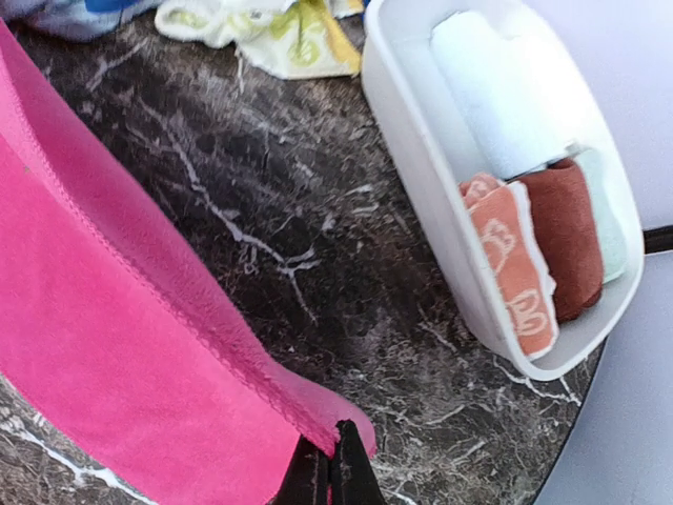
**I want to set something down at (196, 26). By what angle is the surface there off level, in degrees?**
16

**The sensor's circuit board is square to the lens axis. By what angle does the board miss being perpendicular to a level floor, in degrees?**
70

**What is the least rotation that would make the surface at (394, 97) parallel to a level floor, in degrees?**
74

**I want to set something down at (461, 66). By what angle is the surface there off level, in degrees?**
67

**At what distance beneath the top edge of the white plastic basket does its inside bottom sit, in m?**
0.070

